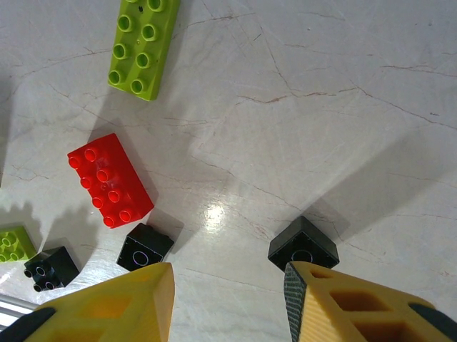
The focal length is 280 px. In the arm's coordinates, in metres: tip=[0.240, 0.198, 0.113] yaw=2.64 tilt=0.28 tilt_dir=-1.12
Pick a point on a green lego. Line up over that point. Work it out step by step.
Green lego: at (143, 44)
Going straight down, the gripper lands at: (263, 179)
Error right in the image ~ -0.072 m
Error up in the image ~ 0.086 m
Image right, in the arm's axes = (cos(yaw), sin(yaw)) = (cos(2.64), sin(2.64)) = (-0.877, 0.481)
Image up, in the arm's axes = (-sin(yaw), cos(yaw)) = (-0.481, -0.877)
Move = error right * image right + error up * image up = -0.072 * (-0.877, 0.481) + 0.086 * (-0.481, -0.877) = (0.022, -0.110) m
Target = tip + move = (0.240, 0.198) + (0.022, -0.110) = (0.262, 0.088) m
Distance to move = sqrt(0.022**2 + (-0.110)**2) = 0.112 m
Lined up already (within 0.02 m)? 0.112 >= 0.02, so no
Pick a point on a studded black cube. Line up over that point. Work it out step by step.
Studded black cube: at (50, 267)
Going straight down, the gripper lands at: (263, 179)
Error right in the image ~ -0.181 m
Error up in the image ~ -0.088 m
Image right, in the arm's axes = (cos(yaw), sin(yaw)) = (cos(2.64), sin(2.64)) = (-0.877, 0.481)
Image up, in the arm's axes = (-sin(yaw), cos(yaw)) = (-0.481, -0.877)
Move = error right * image right + error up * image up = -0.181 * (-0.877, 0.481) + (-0.088) * (-0.481, -0.877) = (0.201, -0.010) m
Target = tip + move = (0.240, 0.198) + (0.201, -0.010) = (0.441, 0.188) m
Distance to move = sqrt(0.201**2 + (-0.010)**2) = 0.201 m
Lined up already (within 0.02 m)? 0.201 >= 0.02, so no
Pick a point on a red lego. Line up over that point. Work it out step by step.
Red lego: at (108, 179)
Going straight down, the gripper lands at: (263, 179)
Error right in the image ~ -0.103 m
Error up in the image ~ 0.002 m
Image right, in the arm's axes = (cos(yaw), sin(yaw)) = (cos(2.64), sin(2.64)) = (-0.877, 0.481)
Image up, in the arm's axes = (-sin(yaw), cos(yaw)) = (-0.481, -0.877)
Move = error right * image right + error up * image up = -0.103 * (-0.877, 0.481) + 0.002 * (-0.481, -0.877) = (0.089, -0.051) m
Target = tip + move = (0.240, 0.198) + (0.089, -0.051) = (0.329, 0.147) m
Distance to move = sqrt(0.089**2 + (-0.051)**2) = 0.103 m
Lined up already (within 0.02 m)? 0.103 >= 0.02, so no
